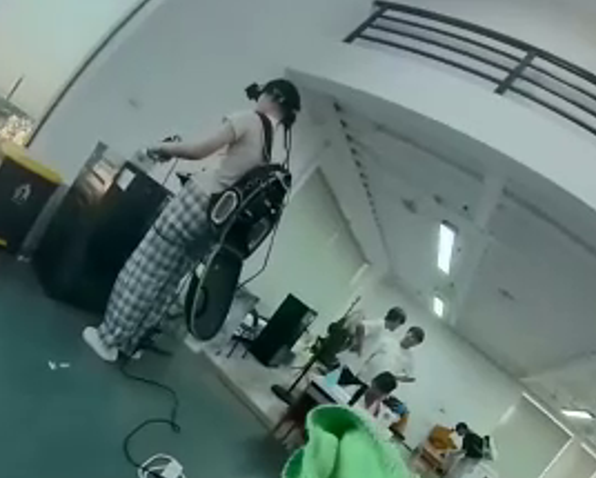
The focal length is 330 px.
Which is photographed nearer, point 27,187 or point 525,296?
point 27,187

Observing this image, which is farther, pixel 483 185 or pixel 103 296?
pixel 483 185

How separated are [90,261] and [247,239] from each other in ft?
3.078

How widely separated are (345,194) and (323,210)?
370 mm

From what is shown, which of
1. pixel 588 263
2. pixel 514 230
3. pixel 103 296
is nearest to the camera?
pixel 103 296

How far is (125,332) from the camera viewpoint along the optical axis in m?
1.465

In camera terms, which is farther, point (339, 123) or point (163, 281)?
point (339, 123)

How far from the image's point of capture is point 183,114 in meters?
2.687

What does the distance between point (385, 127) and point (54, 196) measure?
2737 millimetres

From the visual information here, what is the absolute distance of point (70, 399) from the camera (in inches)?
40.91

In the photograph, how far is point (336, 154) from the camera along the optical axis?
418.6 centimetres

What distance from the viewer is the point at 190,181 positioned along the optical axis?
1.564 m

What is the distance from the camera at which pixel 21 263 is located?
1.766 metres

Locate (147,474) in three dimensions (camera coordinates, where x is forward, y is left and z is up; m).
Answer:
(0.905, 0.543, -0.762)

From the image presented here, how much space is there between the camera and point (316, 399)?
181.2 centimetres

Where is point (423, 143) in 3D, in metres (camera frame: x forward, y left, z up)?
(3.009, -1.081, 0.887)

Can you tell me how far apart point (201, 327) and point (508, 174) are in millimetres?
2140

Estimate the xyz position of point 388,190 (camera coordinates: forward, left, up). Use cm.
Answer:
(431.7, -110.9, 64.2)

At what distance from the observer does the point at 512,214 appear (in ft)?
9.019

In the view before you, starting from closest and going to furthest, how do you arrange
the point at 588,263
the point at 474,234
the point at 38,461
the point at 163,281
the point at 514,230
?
the point at 38,461
the point at 163,281
the point at 588,263
the point at 514,230
the point at 474,234

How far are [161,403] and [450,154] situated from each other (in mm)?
2851

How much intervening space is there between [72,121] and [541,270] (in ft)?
13.377

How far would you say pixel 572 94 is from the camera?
2265mm
